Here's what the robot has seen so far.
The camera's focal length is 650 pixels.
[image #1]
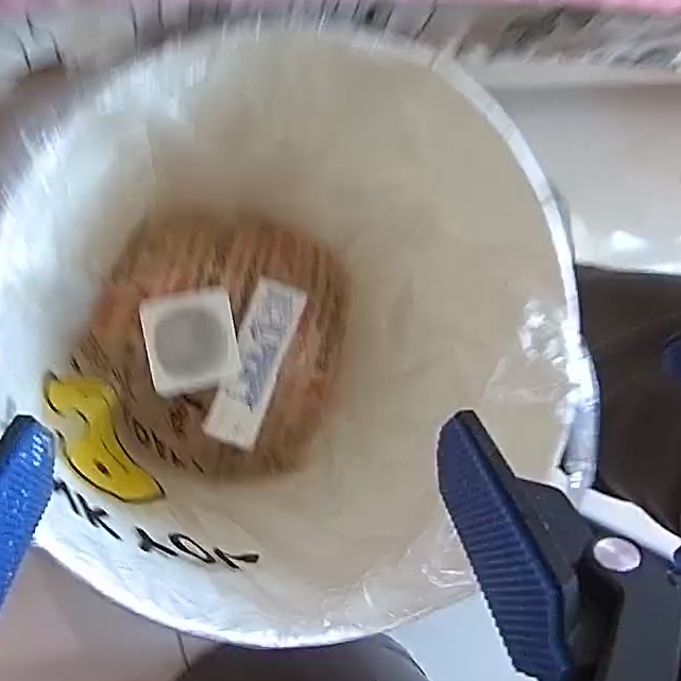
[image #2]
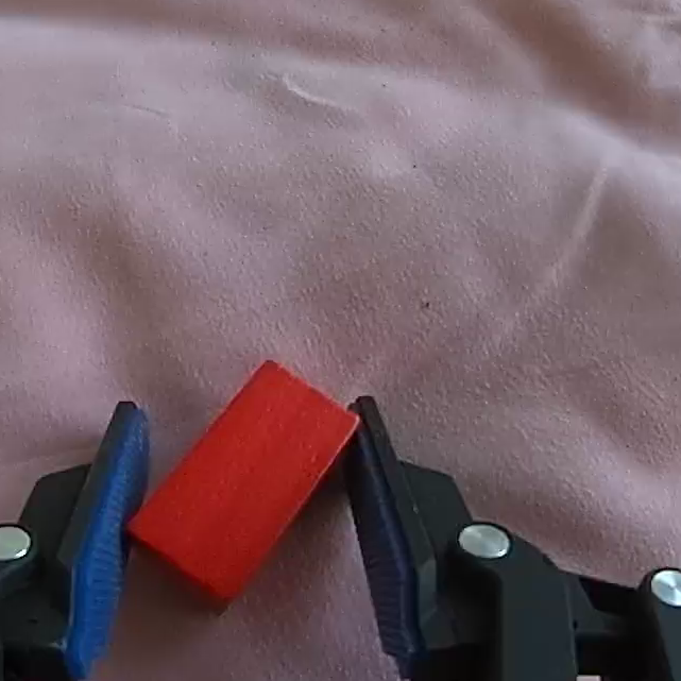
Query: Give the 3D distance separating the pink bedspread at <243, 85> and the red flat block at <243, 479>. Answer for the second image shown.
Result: 106 millimetres
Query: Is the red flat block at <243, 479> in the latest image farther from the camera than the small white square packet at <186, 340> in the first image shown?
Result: no
